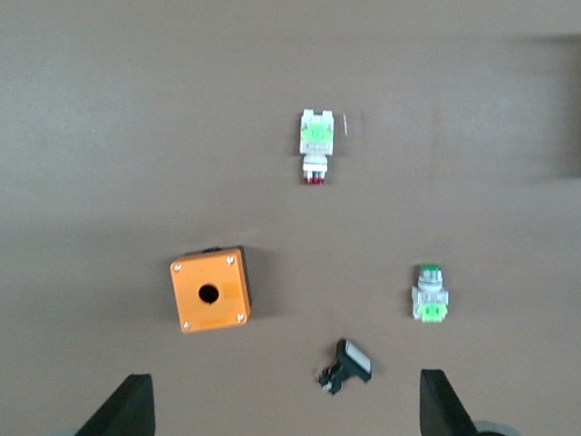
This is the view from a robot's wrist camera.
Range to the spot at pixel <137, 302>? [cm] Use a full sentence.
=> From the viewpoint of this photo, the spot at pixel <137, 302> is 55.4 cm away.
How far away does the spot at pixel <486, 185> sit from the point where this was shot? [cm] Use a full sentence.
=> By my estimate, the spot at pixel <486, 185> is 53.0 cm from the camera.
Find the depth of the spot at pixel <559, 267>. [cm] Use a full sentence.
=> From the viewpoint of this photo, the spot at pixel <559, 267> is 54.0 cm away.
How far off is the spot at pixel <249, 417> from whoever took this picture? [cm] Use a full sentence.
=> The distance between the lens and the spot at pixel <249, 417> is 56.9 cm.
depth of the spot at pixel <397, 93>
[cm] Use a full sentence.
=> The camera is separated from the spot at pixel <397, 93> by 52.0 cm.
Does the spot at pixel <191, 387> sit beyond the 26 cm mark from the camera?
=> yes
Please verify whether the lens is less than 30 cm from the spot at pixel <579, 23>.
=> no
